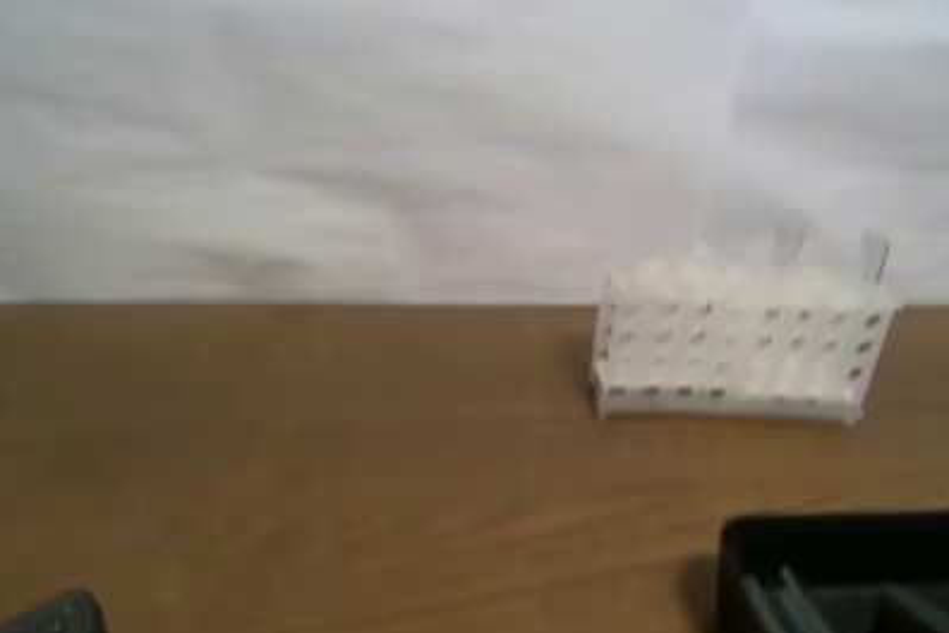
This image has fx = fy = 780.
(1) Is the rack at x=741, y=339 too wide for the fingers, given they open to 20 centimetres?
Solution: nope
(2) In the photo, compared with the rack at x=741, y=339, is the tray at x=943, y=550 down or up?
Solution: down
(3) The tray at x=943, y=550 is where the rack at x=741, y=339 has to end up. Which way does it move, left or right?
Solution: right
